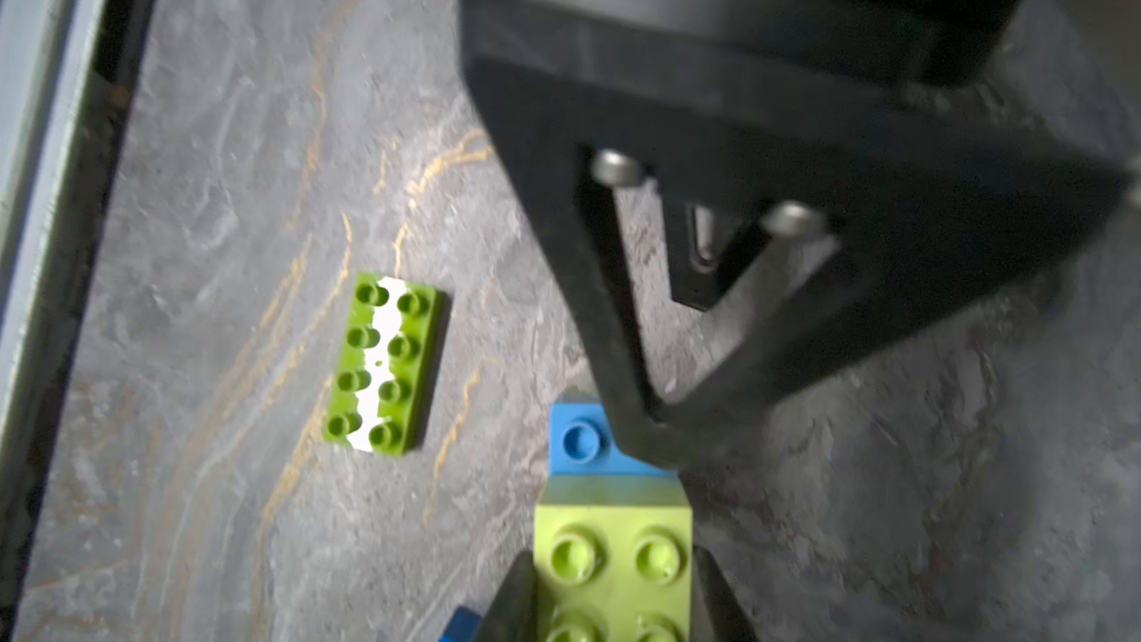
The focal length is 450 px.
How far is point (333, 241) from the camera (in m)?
0.176
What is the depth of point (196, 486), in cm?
17.5
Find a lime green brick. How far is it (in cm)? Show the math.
Location: (386, 354)
Opposite edges: (340, 355), (427, 375)
Span in pixels = √((427 - 340)² + (375 - 355)²) = 89 px
True span ≈ 3.3 cm
Depth = focal length · true span / span in pixels = 450 · 3.3 / 89 = 16.7 cm
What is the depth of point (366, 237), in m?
0.176
